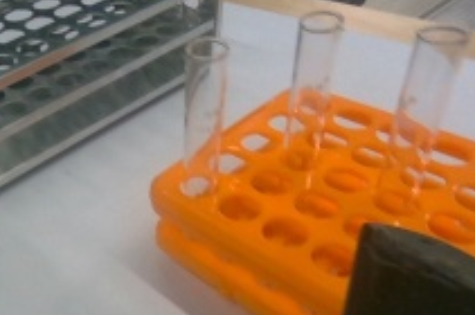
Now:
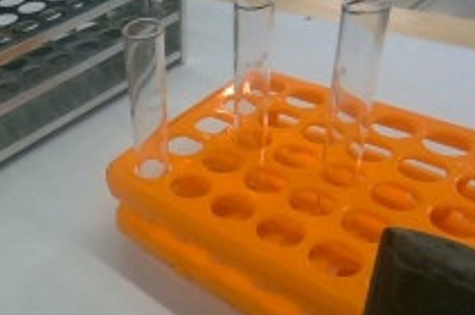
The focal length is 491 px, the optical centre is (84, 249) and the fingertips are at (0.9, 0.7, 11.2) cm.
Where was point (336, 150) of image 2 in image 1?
[391, 176]
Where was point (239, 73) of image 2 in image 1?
[294, 92]
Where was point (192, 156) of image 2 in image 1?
[238, 175]
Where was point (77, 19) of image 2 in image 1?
[116, 25]
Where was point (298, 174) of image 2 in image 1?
[350, 199]
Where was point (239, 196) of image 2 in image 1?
[291, 221]
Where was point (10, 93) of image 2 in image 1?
[44, 99]
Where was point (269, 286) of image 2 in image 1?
[316, 312]
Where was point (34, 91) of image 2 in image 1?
[70, 97]
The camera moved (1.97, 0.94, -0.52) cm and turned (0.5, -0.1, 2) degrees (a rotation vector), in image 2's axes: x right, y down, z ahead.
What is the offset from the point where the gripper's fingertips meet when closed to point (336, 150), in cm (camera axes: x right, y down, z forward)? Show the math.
Same point in image 1: (391, 176)
Lens distortion: small
With the camera's turn undone = (391, 176) rotated by (-0.5, 0.1, -2) degrees = (389, 170)
Parallax in x = 389 − 336 = 53 px
Pixels from centre = 389 − 84 = 305 px
Depth = (focal length × move right − pixels from centre × move ahead) / parallax = (491 × 1.97 − 305 × (-0.52)) / 53 = (967.27 − (-158.6)) / 53 = 1125.87 / 53 = 21.2 cm
Right of the camera = (x − centre x) × depth / focal length = (336 − 84) × 21.2 / 491 = 10.9 cm
Down from the camera = (y − centre y) × depth / focal length = (150 − 249) × 21.2 / 491 = -4.3 cm
From the fingertips = (right, down, depth) − fingertips = (10.9, -4.3, 21.2) − (0.9, 0.7, 11.2) = (10.0, -5.0, 10.0) cm
Is that point where the fingertips would close? no
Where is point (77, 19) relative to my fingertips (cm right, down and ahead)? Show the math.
Same point in image 1: (116, 25)
Lens distortion: small
With the camera's turn undone = (116, 25) rotated by (-0.5, 0.1, -2) degrees = (109, 29)
Parallax in x = 109 − 77 = 32 px
Pixels from centre = 109 − 84 = 25 px
Depth = (focal length × move right − pixels from centre × move ahead) / parallax = (491 × 1.97 − 25 × (-0.52)) / 32 = (967.27 − (-13)) / 32 = 980.27 / 32 = 30.6 cm
Right of the camera = (x − centre x) × depth / focal length = (77 − 84) × 30.6 / 491 = -0.4 cm
Down from the camera = (y − centre y) × depth / focal length = (19 − 249) × 30.6 / 491 = -14.3 cm
From the fingertips = (right, down, depth) − fingertips = (-0.4, -14.3, 30.6) − (0.9, 0.7, 11.2) = (-1.3, -15.0, 19.4) cm
Is that point where the fingertips would close? no
